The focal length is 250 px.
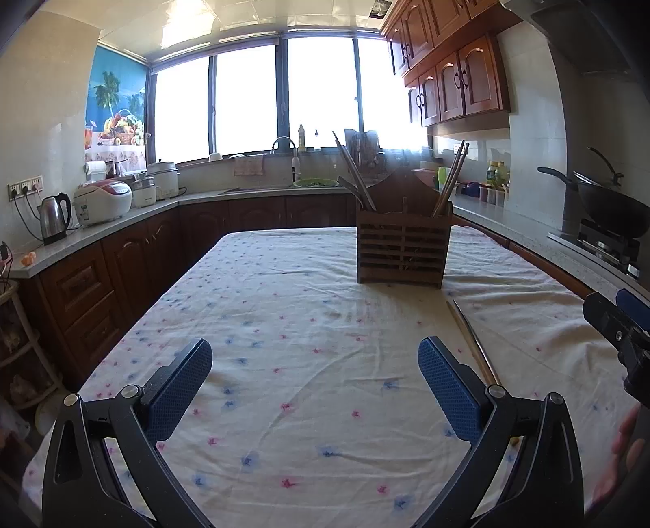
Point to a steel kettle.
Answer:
[55,217]

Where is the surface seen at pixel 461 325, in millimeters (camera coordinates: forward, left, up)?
(267, -186, -73)

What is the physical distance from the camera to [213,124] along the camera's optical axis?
1.844m

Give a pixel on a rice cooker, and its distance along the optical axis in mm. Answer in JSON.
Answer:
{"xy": [104, 201], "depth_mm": 847}

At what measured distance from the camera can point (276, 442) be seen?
150mm

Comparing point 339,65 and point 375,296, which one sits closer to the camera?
point 375,296

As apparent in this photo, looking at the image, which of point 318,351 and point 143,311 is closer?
point 318,351

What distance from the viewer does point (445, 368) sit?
8.1cm

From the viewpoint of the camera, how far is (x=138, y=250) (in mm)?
1021

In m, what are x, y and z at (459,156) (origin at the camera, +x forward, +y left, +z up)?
(0.313, -0.227, 0.171)

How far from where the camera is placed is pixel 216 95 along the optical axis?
1749mm

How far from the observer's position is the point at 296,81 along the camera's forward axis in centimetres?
172.6

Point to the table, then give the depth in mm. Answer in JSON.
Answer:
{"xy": [284, 309], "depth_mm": 325}

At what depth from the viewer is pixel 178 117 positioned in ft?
5.870

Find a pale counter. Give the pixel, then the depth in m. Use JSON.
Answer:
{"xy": [122, 219], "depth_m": 0.940}

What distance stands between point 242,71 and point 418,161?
5.671 feet

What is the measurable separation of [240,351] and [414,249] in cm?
27.8

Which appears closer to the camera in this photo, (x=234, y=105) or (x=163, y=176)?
(x=163, y=176)

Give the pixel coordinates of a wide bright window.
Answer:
(252, 98)

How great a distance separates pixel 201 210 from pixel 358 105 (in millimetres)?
1536

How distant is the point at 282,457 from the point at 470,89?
1.486 m

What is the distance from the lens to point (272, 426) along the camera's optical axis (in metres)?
0.164
